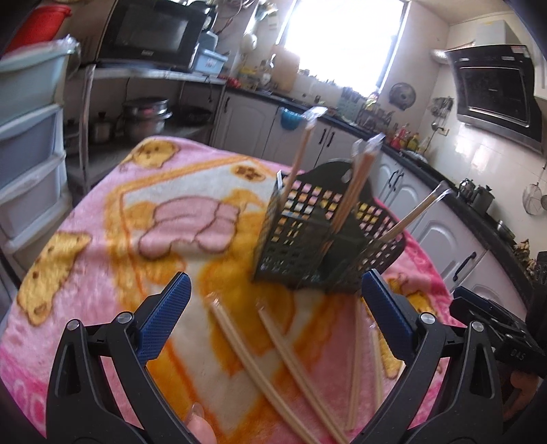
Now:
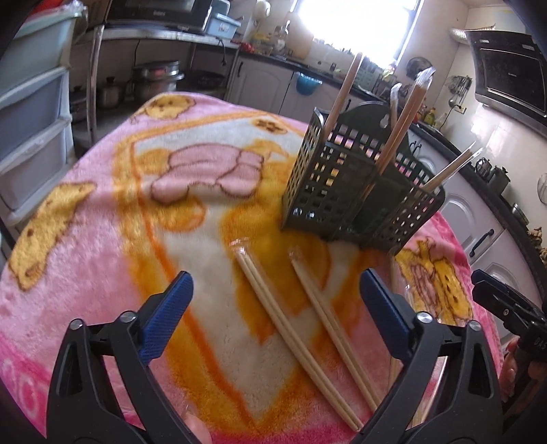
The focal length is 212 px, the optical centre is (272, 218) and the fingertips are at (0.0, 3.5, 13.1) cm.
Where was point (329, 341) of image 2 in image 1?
[290, 377]
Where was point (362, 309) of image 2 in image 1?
[323, 349]
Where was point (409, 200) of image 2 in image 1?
[369, 250]
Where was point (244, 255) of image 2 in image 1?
[218, 306]
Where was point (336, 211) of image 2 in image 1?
[298, 266]
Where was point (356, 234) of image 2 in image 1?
[319, 282]
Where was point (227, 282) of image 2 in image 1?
[203, 328]
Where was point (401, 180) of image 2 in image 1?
[358, 235]
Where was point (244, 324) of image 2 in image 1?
[217, 361]
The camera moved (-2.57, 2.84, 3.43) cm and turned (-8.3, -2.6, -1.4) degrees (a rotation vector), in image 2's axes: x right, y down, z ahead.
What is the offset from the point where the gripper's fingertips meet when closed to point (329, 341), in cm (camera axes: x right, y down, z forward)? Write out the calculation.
In image 1: (290, 377)
Lens distortion: too large to triangulate
Estimated depth ≈ 15.1 cm
Right of the camera ≈ 4.7 cm
Down from the camera ≈ 10.4 cm
From the fingertips = (right, down, depth) - fingertips = (4.7, 10.4, 15.1) - (0.0, 3.5, 13.1) = (4.7, 6.9, 2.0) cm
If I closed now, would that point be between the fingertips? no
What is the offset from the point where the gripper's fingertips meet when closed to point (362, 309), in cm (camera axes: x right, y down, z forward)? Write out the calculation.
In image 1: (323, 349)
Lens distortion: too large to triangulate
Estimated depth ≈ 18.3 cm
Right of the camera ≈ 8.9 cm
Down from the camera ≈ 9.1 cm
From the fingertips = (right, down, depth) - fingertips = (8.9, 9.1, 18.3) - (0.0, 3.5, 13.1) = (8.9, 5.6, 5.2) cm
If I closed now, would that point be between the fingertips? no
